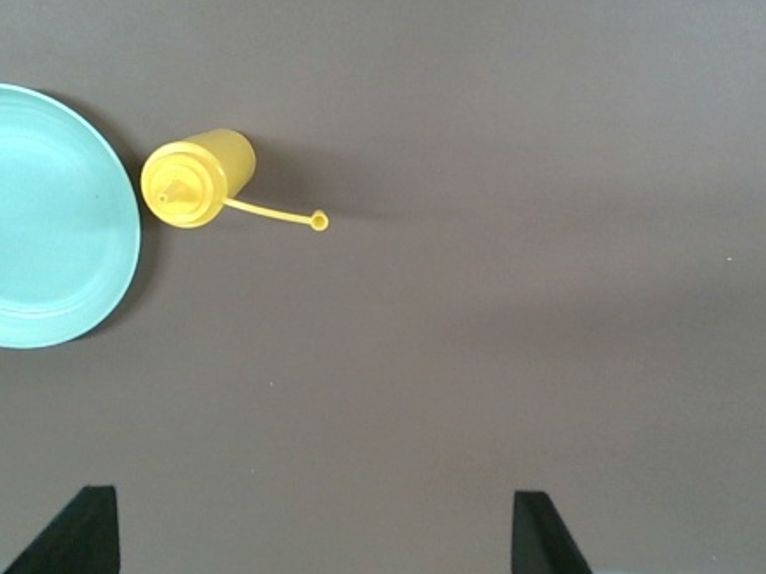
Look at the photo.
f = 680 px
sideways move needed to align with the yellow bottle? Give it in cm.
7.9 to the left
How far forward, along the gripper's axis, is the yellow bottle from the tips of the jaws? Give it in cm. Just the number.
20.8
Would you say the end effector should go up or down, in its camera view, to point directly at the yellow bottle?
up
